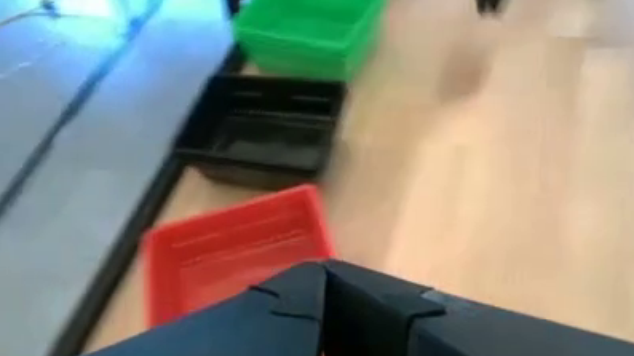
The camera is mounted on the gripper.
Q1. Could you check which is nearer to the camera, the spot at pixel (548, 230) or the black basket at (265, 126)?
A1. the spot at pixel (548, 230)

Q2. Is the green basket at (310, 21) less than 50 inches from the camera? Answer yes or no.
A2. yes

Q3. Taking 100 inches as the threshold, is the spot at pixel (37, 181) beyond it from the camera? Answer yes or no.
A3. no

